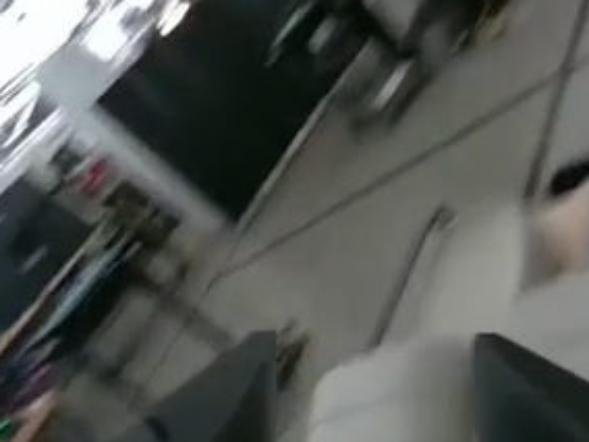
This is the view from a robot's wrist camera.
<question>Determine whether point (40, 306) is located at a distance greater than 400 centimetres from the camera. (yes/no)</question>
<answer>No.</answer>
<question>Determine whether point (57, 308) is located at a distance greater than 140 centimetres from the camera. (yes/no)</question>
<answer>Yes.</answer>
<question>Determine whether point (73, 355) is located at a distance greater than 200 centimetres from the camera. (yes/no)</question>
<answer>Yes.</answer>
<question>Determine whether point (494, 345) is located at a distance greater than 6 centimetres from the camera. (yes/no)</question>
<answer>Yes.</answer>
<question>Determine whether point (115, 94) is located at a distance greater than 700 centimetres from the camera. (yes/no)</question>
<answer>No.</answer>
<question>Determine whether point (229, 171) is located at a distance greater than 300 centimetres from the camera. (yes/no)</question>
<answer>Yes.</answer>
